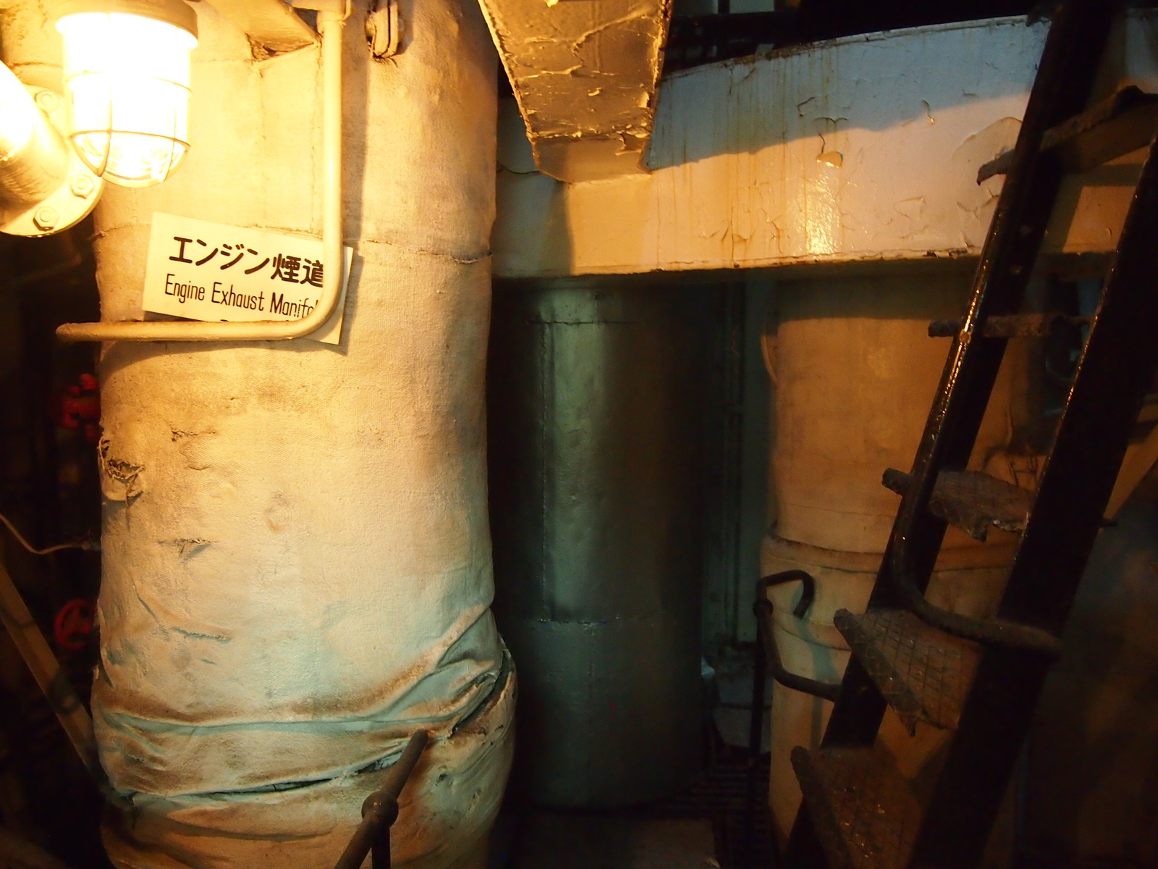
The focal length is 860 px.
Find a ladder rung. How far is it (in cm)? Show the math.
Location: (1010, 326)
Opposite edges: (929, 330), (1088, 321)
Apparent span = sqrt((1088 - 929)**2 + (330 - 321)**2) = 159 px
Actual span ~ 29.7 cm
Distance from the camera = focal length * actual span / apparent span = 860 * 29.7 / 159 = 160.6 cm
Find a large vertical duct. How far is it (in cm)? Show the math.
Location: (599, 534)
Opposite edges: (594, 284), (608, 803)
Apparent span = sqrt((608 - 594)**2 + (803 - 284)**2) = 519 px
Actual span ~ 173.8 cm
Distance from the camera = focal length * actual span / apparent span = 860 * 173.8 / 519 = 288.0 cm
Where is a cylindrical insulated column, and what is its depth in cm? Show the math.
Location: (839, 489)
Opposite edges: (784, 837), (886, 276)
Apparent span = sqrt((886 - 784)**2 + (837 - 276)**2) = 570 px
Actual span ~ 158.8 cm
Distance from the camera = focal length * actual span / apparent span = 860 * 158.8 / 570 = 239.6 cm
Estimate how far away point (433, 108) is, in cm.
175.1
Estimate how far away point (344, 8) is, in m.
1.592
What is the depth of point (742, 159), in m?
2.071
